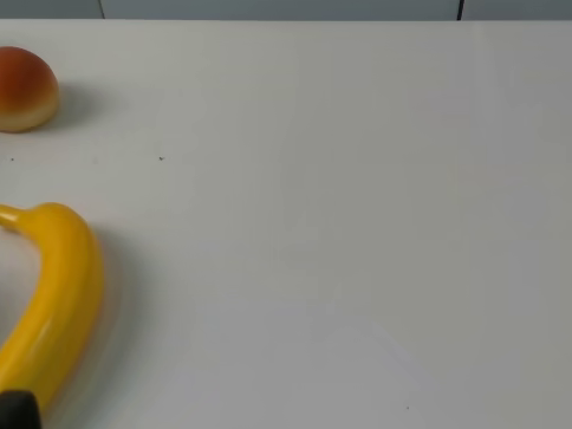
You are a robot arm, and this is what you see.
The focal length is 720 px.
The left/right displacement of the banana at (37,357) relative to the tool tip is 5.3 inches to the left.
